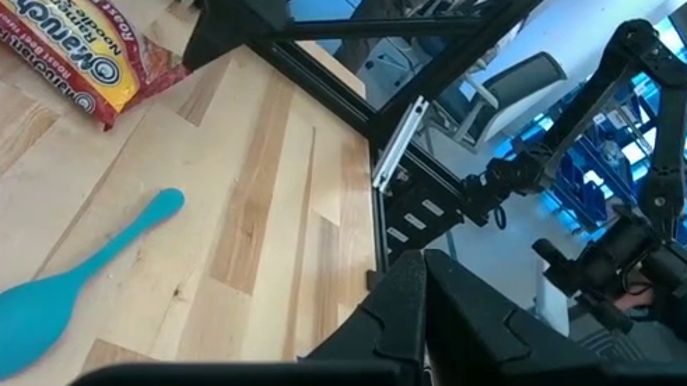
**Need depth of the spot at (322, 224) from the camera. [centimeters] Just the number.**
48.9

**Is the spot at (135, 23) nearer the camera than the spot at (445, 267) is? True or false?**
false

**Which object has the greater depth, the spot at (79, 245) or the spot at (185, 259)?**
spot at (185, 259)

**distance camera the spot at (314, 65)
[centimeters] Just the number.**
66.9

**I want to know how far the spot at (56, 185) is from the camera. [centimeters] Just the number.**
31.2

**Tell me how far it is between the spot at (135, 23) and the spot at (314, 65). [centimeters] Just the number.**
25.5

